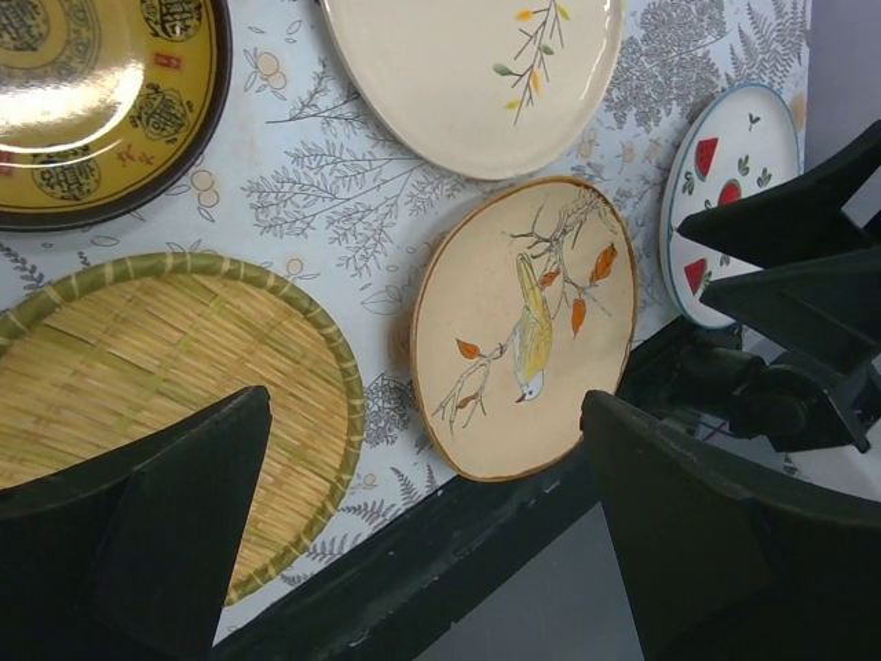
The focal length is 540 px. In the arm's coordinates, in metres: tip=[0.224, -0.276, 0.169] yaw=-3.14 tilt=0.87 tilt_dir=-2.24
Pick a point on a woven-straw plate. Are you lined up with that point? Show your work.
Woven-straw plate: pixel (132, 343)
Going straight down, the gripper lands at: (260, 320)
Error right in the picture ≈ -0.054 m
Error up in the picture ≈ -0.005 m
Picture right, in the arm's axes = (cos(yaw), sin(yaw)) = (cos(-3.14), sin(-3.14)) = (-1.000, -0.002)
Picture up, in the arm's axes = (-sin(yaw), cos(yaw)) = (0.002, -1.000)
Move = error right × picture right + error up × picture up = -0.054 × (-1.000, -0.002) + (-0.005) × (0.002, -1.000) = (0.054, 0.005) m
Target = tip + move = (0.224, -0.276) + (0.054, 0.005) = (0.278, -0.271) m
Length of the move = √(0.054² + 0.005²) = 0.054 m
Lined up (within 0.02 m)? 0.054 ≥ 0.02, so no
